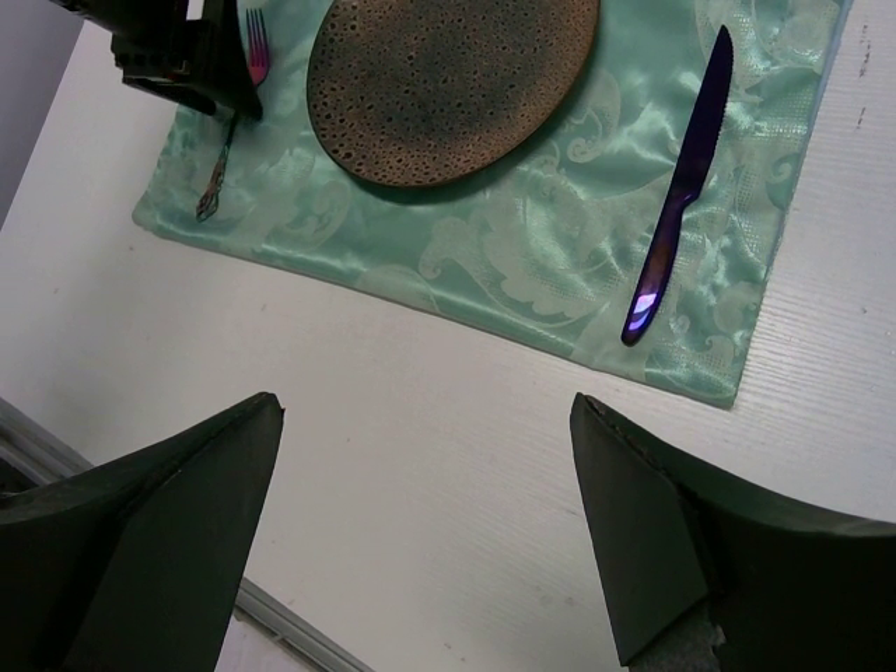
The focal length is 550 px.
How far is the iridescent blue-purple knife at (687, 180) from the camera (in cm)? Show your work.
Physical span ~ 20.3 cm
Endpoints: (636, 343), (732, 42)
Apparent span = sqrt((732 - 636)**2 + (343 - 42)**2) = 316 px
Depth = focal length * physical span / apparent span = 550 * 20.3 / 316 = 35.3 cm
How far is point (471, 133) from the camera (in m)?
0.406
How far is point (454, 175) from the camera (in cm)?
39.5
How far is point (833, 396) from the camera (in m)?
0.294
